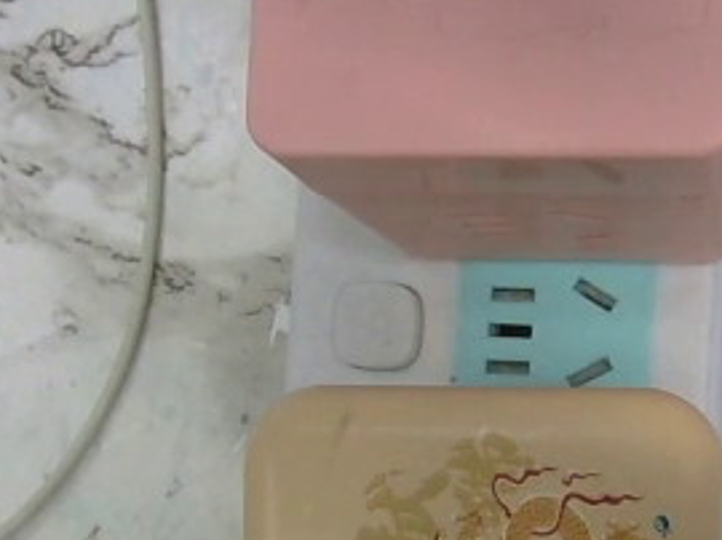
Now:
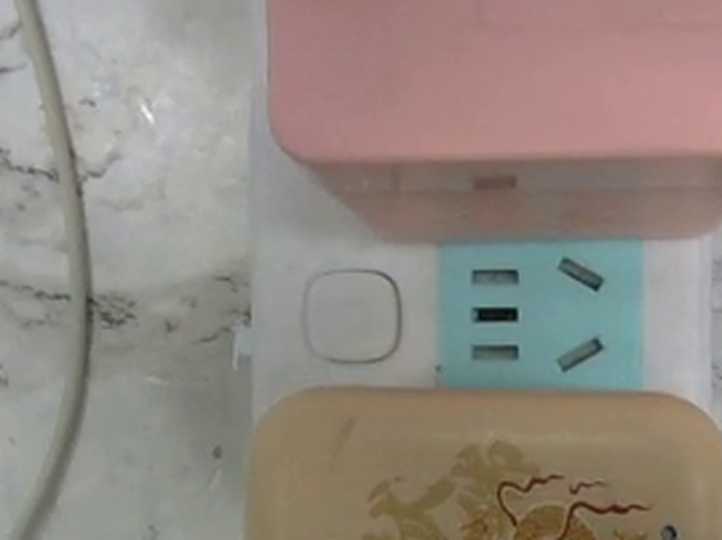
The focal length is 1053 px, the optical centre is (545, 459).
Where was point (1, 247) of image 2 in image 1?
[92, 210]
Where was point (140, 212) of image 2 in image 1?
[212, 191]
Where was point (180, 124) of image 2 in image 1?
hidden
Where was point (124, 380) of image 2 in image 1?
[175, 342]
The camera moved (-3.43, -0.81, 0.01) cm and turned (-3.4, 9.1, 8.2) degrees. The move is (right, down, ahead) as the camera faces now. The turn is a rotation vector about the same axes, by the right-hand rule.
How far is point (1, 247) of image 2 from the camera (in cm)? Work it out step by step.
Same point in image 1: (92, 210)
Lens distortion: small
With the camera's turn undone = (92, 210) rotated by (3.4, -9.1, -8.2) degrees = (-172, 205)
Disparity in x = -172 − 1 = -173 px
Pixels from centre = -172 − 545 = -717 px
Depth = (focal length × move right − pixels from centre × move ahead) ÷ disparity = (1053 × (-3.43) − (-717) × 0.01) ÷ (-173) = (-3611.79 − (-7.17)) ÷ (-173) = -3604.62 ÷ (-173) = 20.8 cm
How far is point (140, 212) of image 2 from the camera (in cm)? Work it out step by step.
Same point in image 1: (212, 191)
Lens distortion: small
With the camera's turn undone = (212, 191) rotated by (3.4, -9.1, -8.2) degrees = (-34, 170)
Disparity in x = -34 − 140 = -174 px
Pixels from centre = -34 − 545 = -579 px
Depth = (focal length × move right − pixels from centre × move ahead) ÷ disparity = (1053 × (-3.43) − (-579) × 0.01) ÷ (-174) = (-3611.79 − (-5.79)) ÷ (-174) = -3606 ÷ (-174) = 20.7 cm
